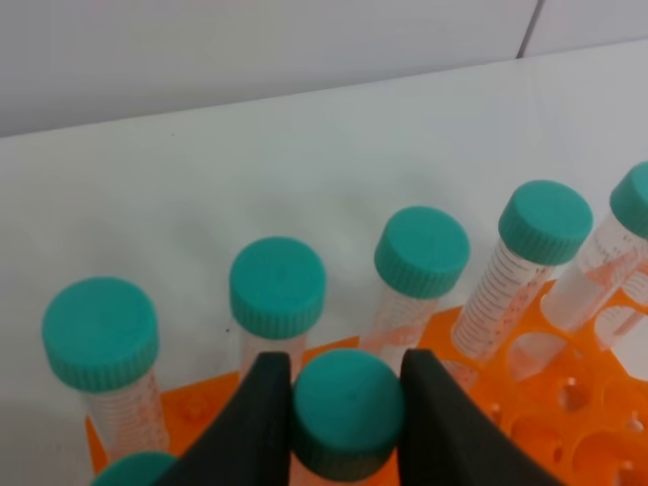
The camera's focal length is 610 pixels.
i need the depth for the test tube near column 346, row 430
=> That's 102 millimeters.
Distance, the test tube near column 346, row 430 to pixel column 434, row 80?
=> approx 314 millimeters
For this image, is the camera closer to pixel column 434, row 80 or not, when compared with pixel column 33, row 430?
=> no
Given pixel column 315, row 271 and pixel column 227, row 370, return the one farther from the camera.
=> Pixel column 227, row 370 is farther.
